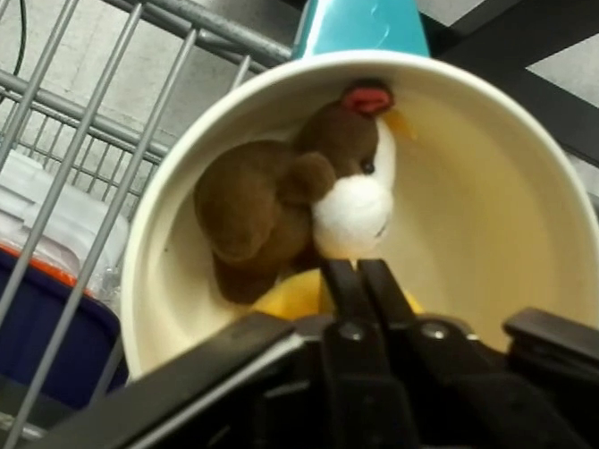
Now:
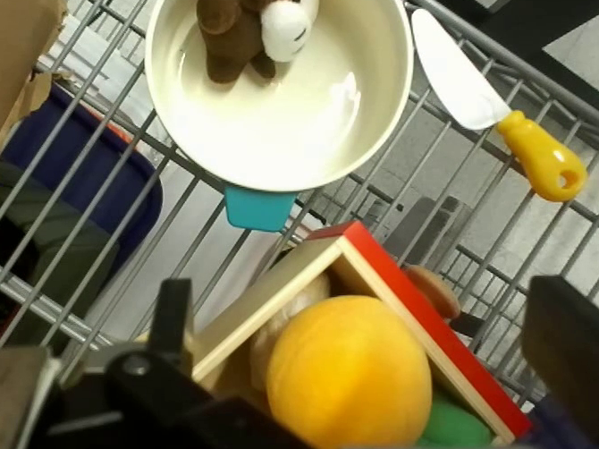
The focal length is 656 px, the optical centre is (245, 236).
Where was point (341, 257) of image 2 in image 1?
out of view
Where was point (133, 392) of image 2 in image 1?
on the gripper
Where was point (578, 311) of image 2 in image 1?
on the gripper
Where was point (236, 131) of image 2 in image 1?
hidden
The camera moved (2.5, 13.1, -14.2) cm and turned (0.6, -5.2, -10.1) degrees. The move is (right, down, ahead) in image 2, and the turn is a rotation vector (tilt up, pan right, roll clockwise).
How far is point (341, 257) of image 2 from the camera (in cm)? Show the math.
Same point in image 1: out of view, so can't triangulate
Estimated depth ≈ 32.7 cm
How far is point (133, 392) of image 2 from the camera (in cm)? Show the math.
Same point in image 1: it moves with the camera, so can't triangulate
Estimated depth ≈ 11.1 cm
